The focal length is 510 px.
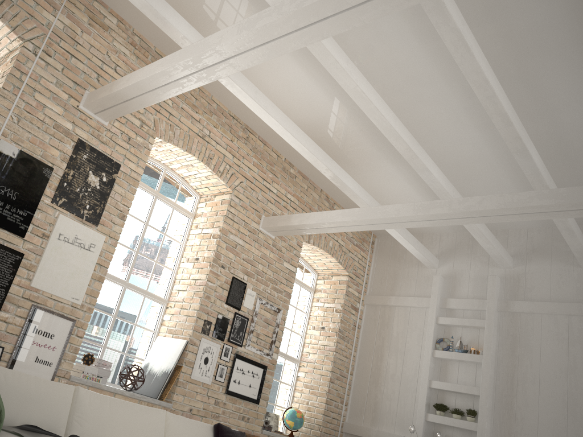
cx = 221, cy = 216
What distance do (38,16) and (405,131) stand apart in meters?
4.08

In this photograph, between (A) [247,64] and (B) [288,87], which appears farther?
(B) [288,87]

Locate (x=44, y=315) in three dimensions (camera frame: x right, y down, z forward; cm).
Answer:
(-175, 98, 501)

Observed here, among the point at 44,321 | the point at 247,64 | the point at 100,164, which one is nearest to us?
the point at 247,64

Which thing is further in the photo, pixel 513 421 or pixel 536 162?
pixel 513 421

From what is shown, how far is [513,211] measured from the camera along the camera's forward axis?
5.13m

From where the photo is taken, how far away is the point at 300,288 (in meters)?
9.13

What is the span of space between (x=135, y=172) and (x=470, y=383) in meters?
5.83

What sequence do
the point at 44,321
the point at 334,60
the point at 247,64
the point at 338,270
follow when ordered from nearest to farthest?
1. the point at 247,64
2. the point at 334,60
3. the point at 44,321
4. the point at 338,270

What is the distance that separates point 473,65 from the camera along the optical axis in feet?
14.1

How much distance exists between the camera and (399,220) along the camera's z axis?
6.00 meters

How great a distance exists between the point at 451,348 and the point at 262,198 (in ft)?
12.4

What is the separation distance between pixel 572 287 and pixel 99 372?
21.6 ft

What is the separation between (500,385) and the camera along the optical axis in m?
7.30

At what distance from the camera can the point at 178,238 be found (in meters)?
7.22

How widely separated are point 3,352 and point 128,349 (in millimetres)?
2002

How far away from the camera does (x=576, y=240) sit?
21.5ft

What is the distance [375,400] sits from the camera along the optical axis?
8428 millimetres

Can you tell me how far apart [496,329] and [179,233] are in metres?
4.97

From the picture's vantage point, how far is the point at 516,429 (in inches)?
273

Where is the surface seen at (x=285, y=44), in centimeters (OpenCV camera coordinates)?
(48, -128, 380)

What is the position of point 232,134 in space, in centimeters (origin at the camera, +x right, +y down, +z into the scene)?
(15, -115, 716)

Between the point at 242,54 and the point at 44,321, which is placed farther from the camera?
the point at 44,321
